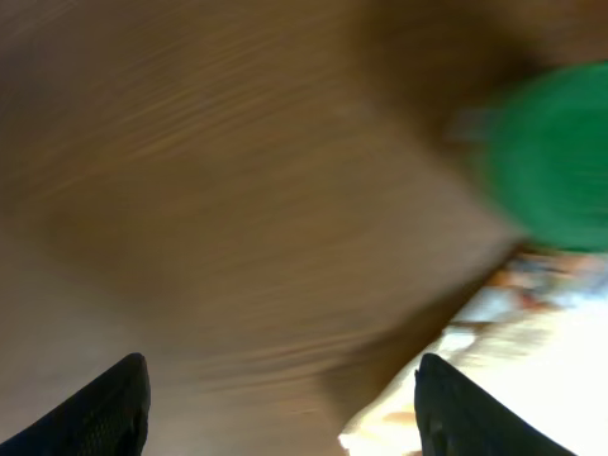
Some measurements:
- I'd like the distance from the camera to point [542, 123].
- Close to 0.145 meters.
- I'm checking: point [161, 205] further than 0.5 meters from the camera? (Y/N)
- N
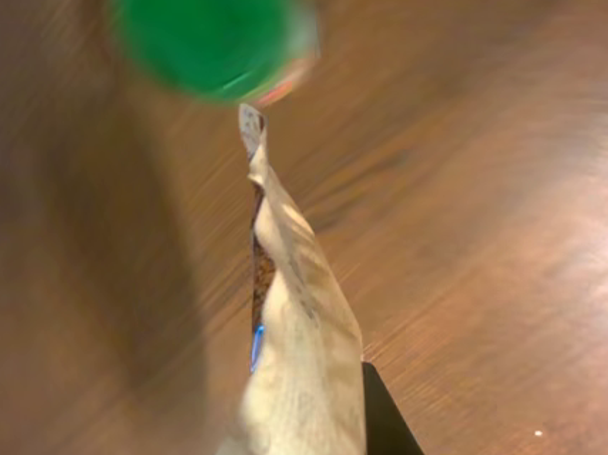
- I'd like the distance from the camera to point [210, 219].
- Close to 0.279 meters.
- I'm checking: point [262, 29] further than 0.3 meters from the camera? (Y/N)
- N
